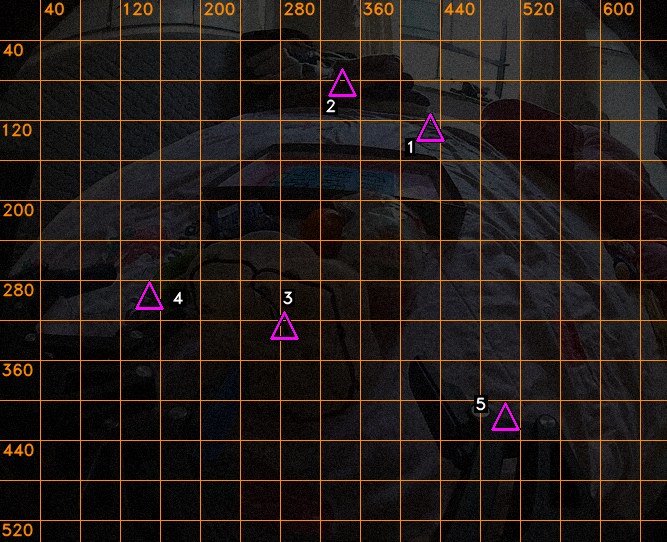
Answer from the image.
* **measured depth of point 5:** 4 inches.
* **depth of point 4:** 7 inches.
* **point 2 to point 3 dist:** 57 inches.
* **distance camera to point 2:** 41 inches.
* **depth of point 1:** 27 inches.
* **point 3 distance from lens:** 5 inches.
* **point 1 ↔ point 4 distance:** 35 inches.
